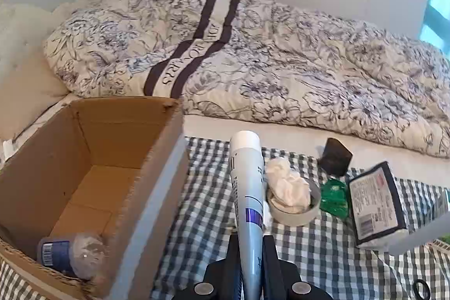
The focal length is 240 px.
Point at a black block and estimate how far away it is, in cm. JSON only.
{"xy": [335, 157], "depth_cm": 42.4}
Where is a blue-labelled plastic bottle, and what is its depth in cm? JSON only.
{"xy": [72, 254], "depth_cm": 21.7}
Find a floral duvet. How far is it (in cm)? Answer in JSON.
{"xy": [278, 63], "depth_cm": 66.7}
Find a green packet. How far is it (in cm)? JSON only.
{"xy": [335, 197], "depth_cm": 37.3}
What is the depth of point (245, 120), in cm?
55.8
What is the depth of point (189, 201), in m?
0.37
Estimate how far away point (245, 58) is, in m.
0.68
